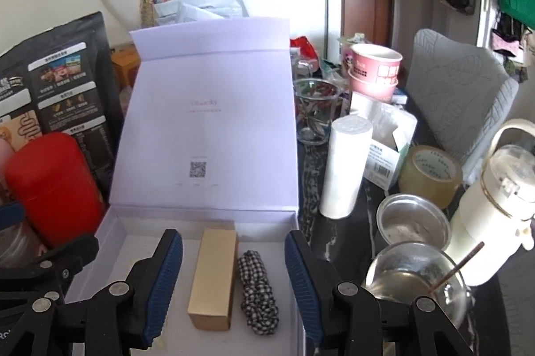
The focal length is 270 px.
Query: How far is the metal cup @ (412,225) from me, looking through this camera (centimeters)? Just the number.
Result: 28.9
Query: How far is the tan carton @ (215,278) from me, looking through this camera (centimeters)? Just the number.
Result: 23.5
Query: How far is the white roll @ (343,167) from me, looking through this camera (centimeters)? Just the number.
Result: 29.2
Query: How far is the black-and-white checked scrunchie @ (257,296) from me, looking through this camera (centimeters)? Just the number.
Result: 23.7
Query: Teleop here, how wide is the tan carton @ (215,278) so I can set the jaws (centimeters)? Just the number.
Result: 3.7
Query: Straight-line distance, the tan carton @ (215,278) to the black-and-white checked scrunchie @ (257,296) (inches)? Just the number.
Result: 1.7
